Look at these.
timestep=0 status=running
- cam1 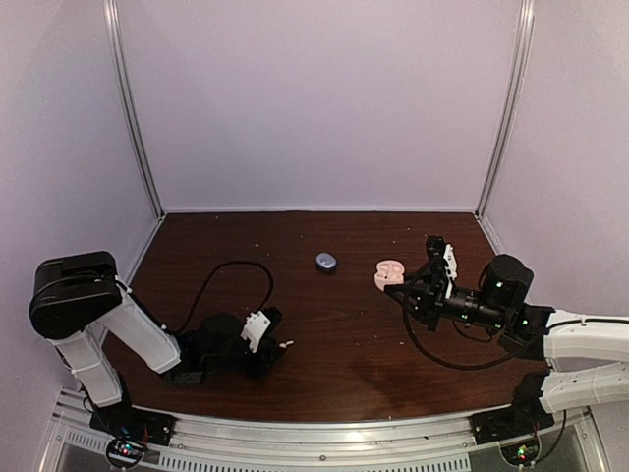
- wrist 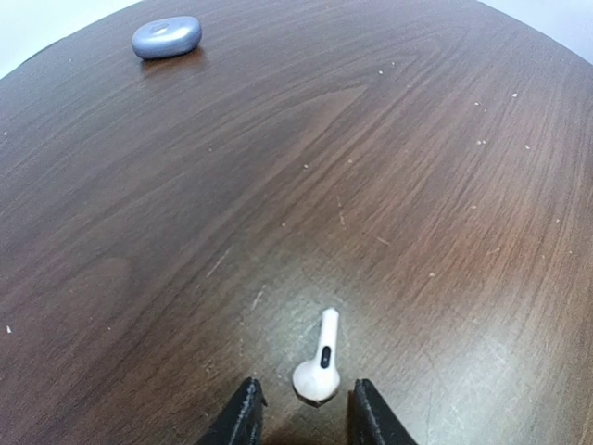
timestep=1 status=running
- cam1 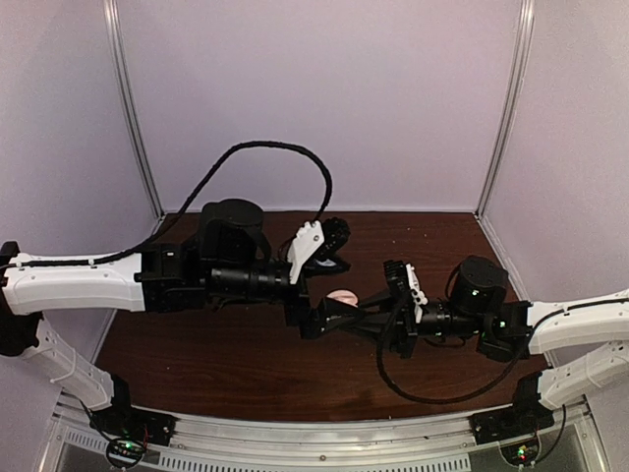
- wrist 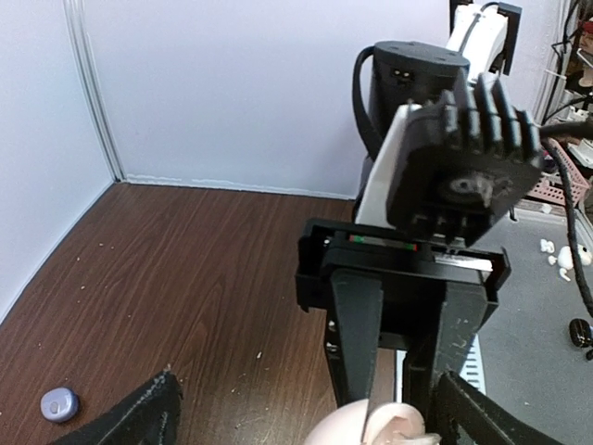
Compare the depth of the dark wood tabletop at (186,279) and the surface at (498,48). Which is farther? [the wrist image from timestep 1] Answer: The dark wood tabletop at (186,279)
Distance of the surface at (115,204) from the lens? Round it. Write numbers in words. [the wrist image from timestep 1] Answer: Sixty-five centimetres
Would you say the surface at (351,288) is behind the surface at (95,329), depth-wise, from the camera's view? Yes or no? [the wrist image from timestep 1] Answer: No
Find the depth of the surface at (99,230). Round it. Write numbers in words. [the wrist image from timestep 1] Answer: Fifty-nine centimetres
